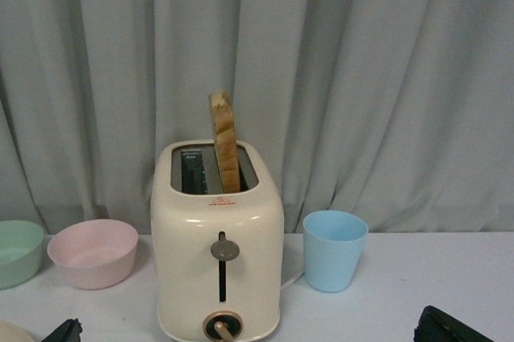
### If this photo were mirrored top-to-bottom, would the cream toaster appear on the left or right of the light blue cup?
left

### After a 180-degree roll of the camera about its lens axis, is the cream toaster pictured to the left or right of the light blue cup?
right

